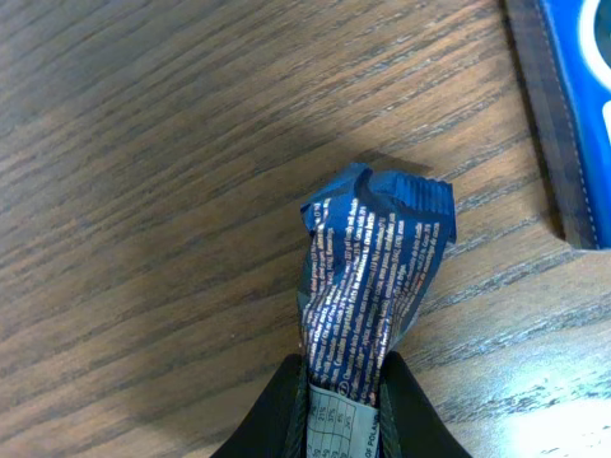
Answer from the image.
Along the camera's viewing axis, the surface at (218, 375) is 11.5 cm out.
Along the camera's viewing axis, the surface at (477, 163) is 10.2 cm out.
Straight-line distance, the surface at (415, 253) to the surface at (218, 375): 6.7 cm.
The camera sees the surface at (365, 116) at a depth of 10.8 cm.
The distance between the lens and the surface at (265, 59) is 11.4 cm.
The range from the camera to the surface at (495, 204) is 10.1 cm.
